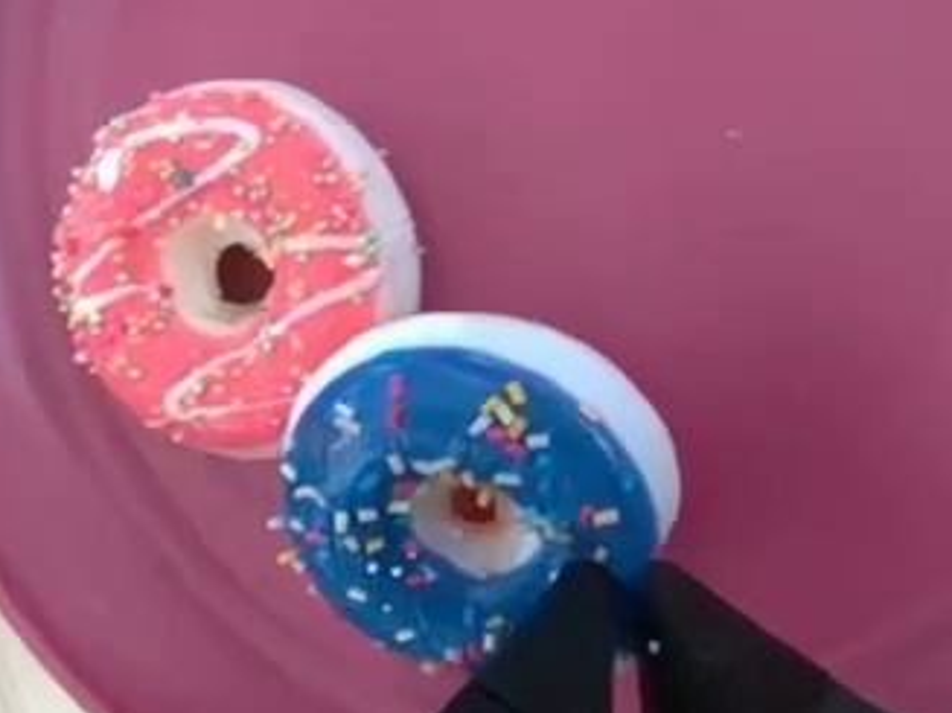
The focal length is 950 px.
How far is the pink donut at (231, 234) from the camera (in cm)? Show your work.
Actual span ≈ 4.8 cm
Edges: (103, 379), (349, 123)
Apparent span = √((349 − 103)² + (379 − 123)²) = 355 px
Distance = focal length × actual span / apparent span = 950 × 4.8 / 355 = 12.8 cm
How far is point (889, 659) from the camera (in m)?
0.121
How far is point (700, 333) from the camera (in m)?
0.125
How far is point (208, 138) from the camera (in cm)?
12.0
